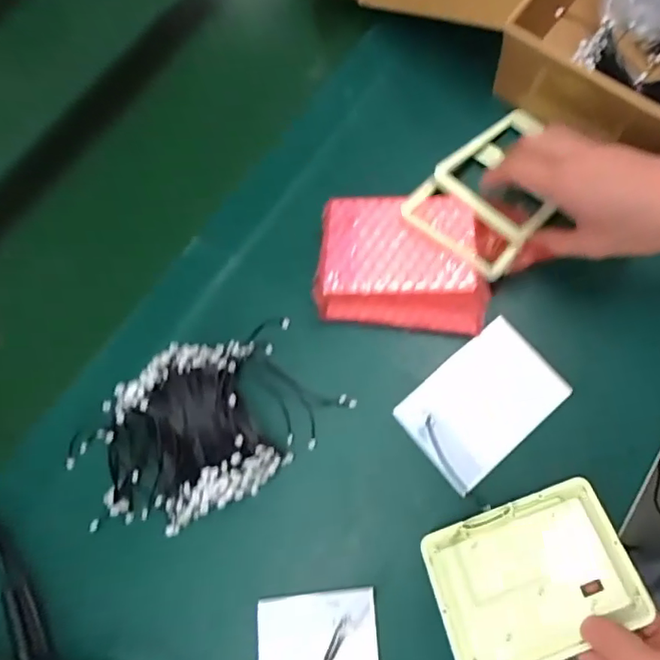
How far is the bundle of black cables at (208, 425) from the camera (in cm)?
42.0
